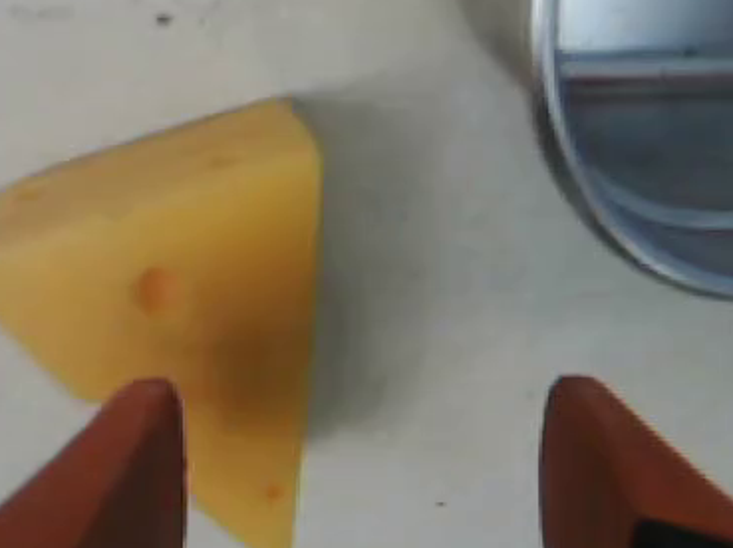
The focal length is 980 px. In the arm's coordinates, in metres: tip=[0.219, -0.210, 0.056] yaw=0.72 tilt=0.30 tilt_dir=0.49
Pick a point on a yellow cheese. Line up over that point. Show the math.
Yellow cheese: pixel (167, 288)
Going straight down, the gripper lands at: (315, 347)
Gap right in the picture ~ -0.021 m
Gap up in the picture ~ 0.013 m
Picture right, in the arm's axes = (cos(yaw), sin(yaw)) = (cos(0.72), sin(0.72)) = (0.752, 0.659)
Picture up, in the arm's axes = (-sin(yaw), cos(yaw)) = (-0.659, 0.752)
Move = gap right * picture right + gap up * picture up = -0.021 * (0.752, 0.659) + 0.013 * (-0.659, 0.752) = (-0.024, -0.004) m
Target = tip + move = (0.219, -0.210) + (-0.024, -0.004) = (0.195, -0.214) m
Distance to move = sqrt((-0.024)**2 + (-0.004)**2) = 0.024 m
Lined up already (within 0.02 m)? 0.024 >= 0.02, so no
